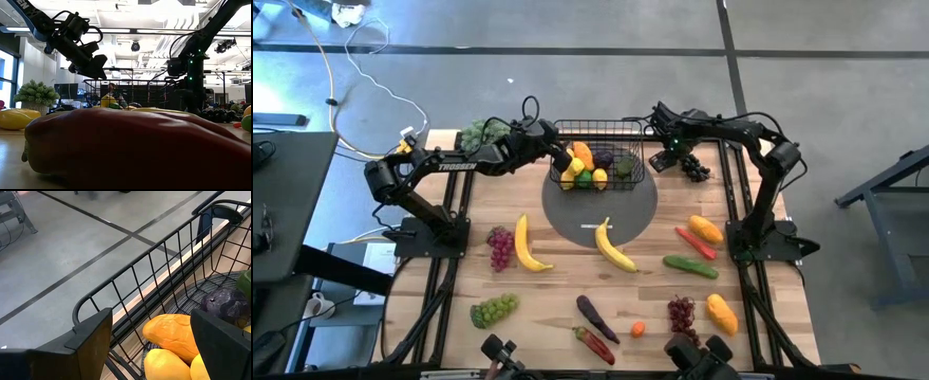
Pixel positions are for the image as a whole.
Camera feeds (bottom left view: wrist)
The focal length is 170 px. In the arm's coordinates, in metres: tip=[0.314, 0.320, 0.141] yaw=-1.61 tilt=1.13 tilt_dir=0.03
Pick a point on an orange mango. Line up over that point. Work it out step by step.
Orange mango: pixel (172, 333)
Spot straight below the gripper: (162, 370)
Error right in the image ≈ 0.015 m
Error up in the image ≈ 0.043 m
Image right, in the arm's axes = (cos(yaw), sin(yaw)) = (cos(-1.61), sin(-1.61)) = (-0.039, -0.999)
Image up, in the arm's axes = (-sin(yaw), cos(yaw)) = (0.999, -0.039)
Move = error right · image right + error up · image up = 0.015 · (-0.039, -0.999) + 0.043 · (0.999, -0.039) = (0.042, -0.017) m
Goal = tip + move = (0.314, 0.320) + (0.042, -0.017) = (0.356, 0.303) m
Distance to move = √(0.042² + (-0.017)²) = 0.045 m
Already lined up (within 0.02 m)? 0.045 ≥ 0.02, so no
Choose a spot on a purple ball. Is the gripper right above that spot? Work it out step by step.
Purple ball: pixel (226, 305)
Spot straight below the gripper: (162, 370)
Error right in the image ≈ 0.090 m
Error up in the image ≈ 0.075 m
Image right, in the arm's axes = (cos(yaw), sin(yaw)) = (cos(-1.61), sin(-1.61)) = (-0.039, -0.999)
Image up, in the arm's axes = (-sin(yaw), cos(yaw)) = (0.999, -0.039)
Move = error right · image right + error up · image up = 0.090 · (-0.039, -0.999) + 0.075 · (0.999, -0.039) = (0.071, -0.093) m
Goal = tip + move = (0.314, 0.320) + (0.071, -0.093) = (0.385, 0.227) m
Distance to move = √(0.071² + (-0.093)²) = 0.117 m
Lined up (within 0.02 m)? 0.117 ≥ 0.02, so no
